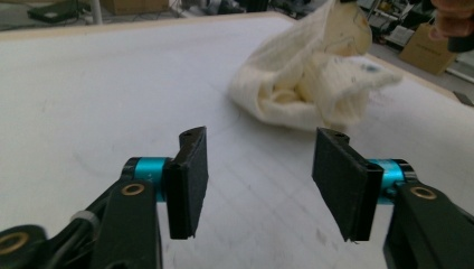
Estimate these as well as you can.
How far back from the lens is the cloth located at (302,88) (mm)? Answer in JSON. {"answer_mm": 226}
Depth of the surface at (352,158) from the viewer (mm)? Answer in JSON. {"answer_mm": 76}
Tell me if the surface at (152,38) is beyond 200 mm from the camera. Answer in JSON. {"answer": true}
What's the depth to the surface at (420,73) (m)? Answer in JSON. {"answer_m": 2.404}
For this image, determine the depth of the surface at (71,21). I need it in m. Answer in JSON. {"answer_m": 1.737}
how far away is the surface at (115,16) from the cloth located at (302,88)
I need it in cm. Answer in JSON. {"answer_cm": 227.8}
